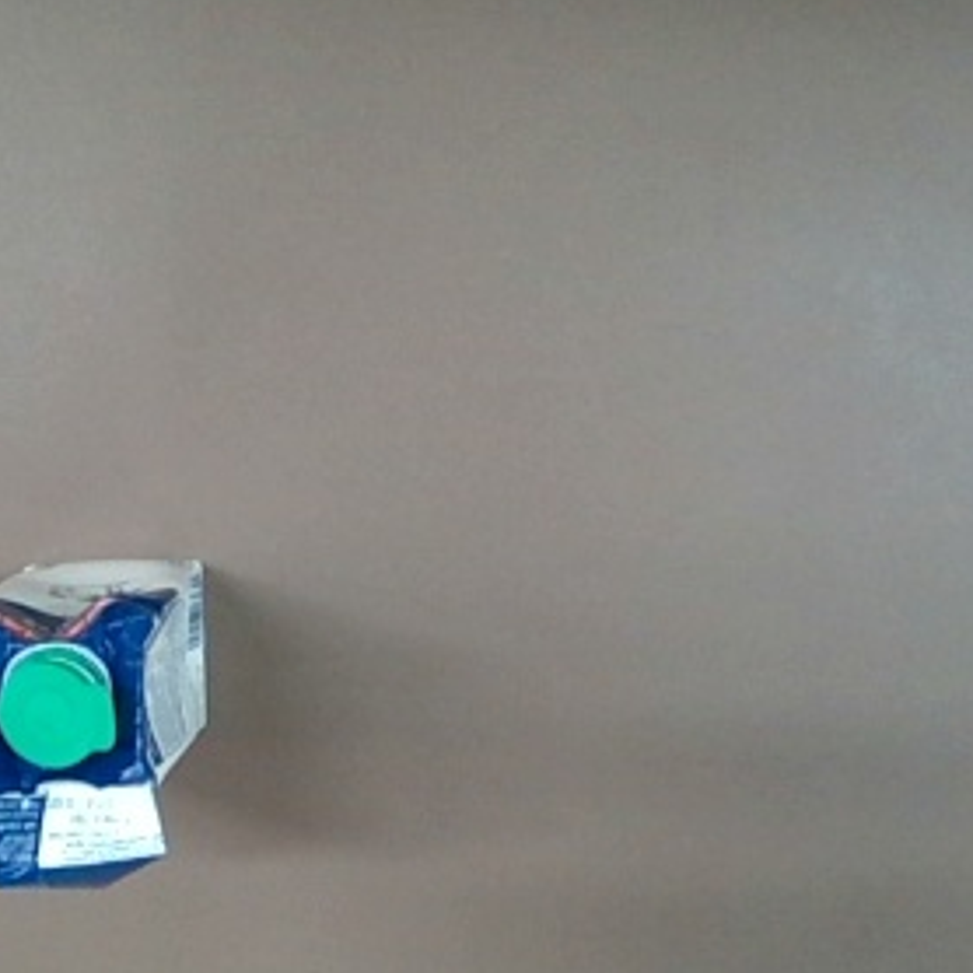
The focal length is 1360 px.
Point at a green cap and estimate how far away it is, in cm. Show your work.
Location: (54, 701)
Endpoints: (56, 645), (56, 768)
Size in the image = 768 - 645 = 123 px
Actual size ≈ 3.4 cm
Distance = focal length · actual size / size in the image = 1360 · 3.4 / 123 = 37.6 cm
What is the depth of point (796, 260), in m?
0.551
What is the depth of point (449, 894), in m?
0.573
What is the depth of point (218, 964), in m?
0.576
